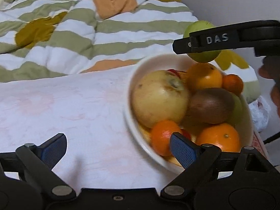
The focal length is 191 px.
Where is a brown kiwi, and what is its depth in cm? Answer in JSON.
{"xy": [211, 105], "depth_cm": 19.1}
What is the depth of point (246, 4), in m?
0.639
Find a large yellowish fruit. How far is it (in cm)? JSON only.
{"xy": [160, 98], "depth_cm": 20.1}
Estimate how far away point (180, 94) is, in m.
0.205
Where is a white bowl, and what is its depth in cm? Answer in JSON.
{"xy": [136, 119], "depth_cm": 22.9}
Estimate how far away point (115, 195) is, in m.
0.062
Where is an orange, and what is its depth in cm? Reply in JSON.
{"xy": [205, 75], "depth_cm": 25.4}
